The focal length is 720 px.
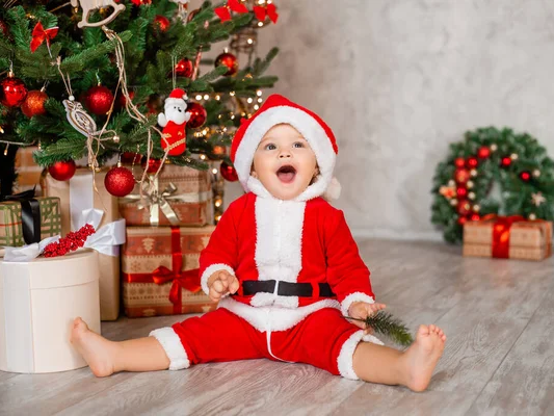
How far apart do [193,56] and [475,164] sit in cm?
168

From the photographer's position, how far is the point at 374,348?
149cm

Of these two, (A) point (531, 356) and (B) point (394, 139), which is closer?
(A) point (531, 356)

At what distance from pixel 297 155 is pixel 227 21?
2.25 ft

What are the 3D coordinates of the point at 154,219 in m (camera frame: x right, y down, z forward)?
(-0.35, 0.03, 2.08)

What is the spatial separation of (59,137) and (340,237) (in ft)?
2.57

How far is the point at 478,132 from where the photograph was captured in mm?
3418

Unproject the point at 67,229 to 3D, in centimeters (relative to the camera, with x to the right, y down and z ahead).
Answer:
(-58, 6, 202)

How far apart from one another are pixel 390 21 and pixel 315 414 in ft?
8.88

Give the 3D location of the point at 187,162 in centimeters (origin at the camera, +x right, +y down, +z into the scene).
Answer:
(-24, -12, 197)

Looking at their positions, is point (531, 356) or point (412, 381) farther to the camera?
point (531, 356)

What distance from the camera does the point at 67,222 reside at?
6.62 feet

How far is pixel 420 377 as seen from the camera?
1.40 m

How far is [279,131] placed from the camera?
1.71 metres

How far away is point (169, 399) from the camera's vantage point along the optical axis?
141 centimetres

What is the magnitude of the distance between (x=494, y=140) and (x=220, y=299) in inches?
81.2

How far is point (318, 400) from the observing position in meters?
1.40

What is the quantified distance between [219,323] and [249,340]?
8cm

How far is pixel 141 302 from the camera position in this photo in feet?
6.80

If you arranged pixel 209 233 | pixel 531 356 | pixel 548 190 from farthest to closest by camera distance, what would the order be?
pixel 548 190
pixel 209 233
pixel 531 356

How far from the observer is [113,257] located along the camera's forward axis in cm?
202

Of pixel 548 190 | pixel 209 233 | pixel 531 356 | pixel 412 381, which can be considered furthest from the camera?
pixel 548 190

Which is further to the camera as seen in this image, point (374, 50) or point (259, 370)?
point (374, 50)
